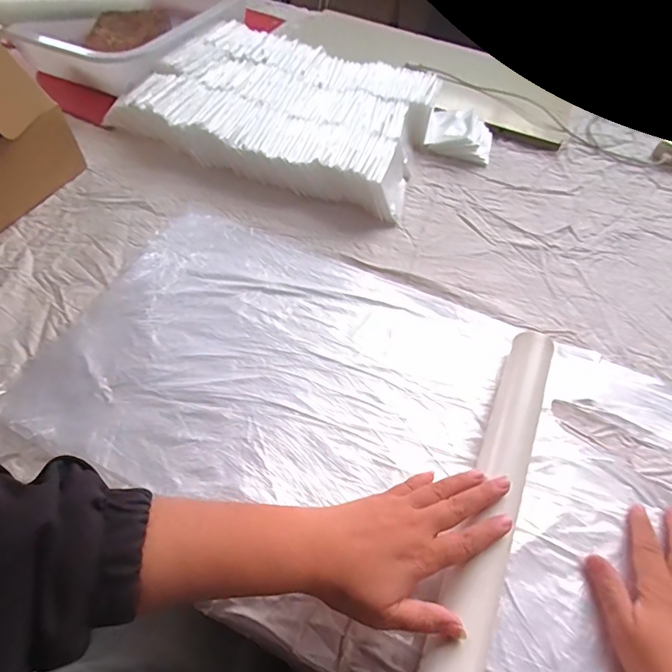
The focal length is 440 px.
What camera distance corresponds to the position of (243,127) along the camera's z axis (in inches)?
22.13

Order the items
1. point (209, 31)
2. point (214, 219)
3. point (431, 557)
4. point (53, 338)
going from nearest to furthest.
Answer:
point (431, 557), point (53, 338), point (214, 219), point (209, 31)

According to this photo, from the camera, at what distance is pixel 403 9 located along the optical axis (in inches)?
54.84

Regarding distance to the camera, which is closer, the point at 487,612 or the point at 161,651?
the point at 487,612

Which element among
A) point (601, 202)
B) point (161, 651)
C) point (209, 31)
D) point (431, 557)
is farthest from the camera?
point (209, 31)

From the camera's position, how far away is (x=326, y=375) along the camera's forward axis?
0.431m

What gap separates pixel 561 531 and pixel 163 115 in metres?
0.622

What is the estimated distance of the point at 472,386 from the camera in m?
0.436

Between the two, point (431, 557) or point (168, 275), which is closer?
point (431, 557)

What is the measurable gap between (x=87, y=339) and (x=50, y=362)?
0.123 ft

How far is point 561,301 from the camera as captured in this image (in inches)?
19.83

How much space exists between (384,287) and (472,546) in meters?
0.280

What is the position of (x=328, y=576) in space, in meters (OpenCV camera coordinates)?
(-0.005, 0.150, 0.278)

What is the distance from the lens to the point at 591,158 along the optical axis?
666mm

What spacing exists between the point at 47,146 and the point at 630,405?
0.669 meters

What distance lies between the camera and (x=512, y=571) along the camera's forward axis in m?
0.342

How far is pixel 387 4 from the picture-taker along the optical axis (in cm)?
138.4

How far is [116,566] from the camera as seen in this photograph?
0.233 metres

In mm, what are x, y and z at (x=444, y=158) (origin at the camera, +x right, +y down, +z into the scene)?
(160, -261, 651)

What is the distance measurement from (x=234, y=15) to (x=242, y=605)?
2.771 ft

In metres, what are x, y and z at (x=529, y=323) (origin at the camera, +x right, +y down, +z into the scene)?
(0.209, -0.013, 0.481)

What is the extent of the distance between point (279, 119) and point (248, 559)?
20.61 inches

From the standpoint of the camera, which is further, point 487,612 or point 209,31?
point 209,31
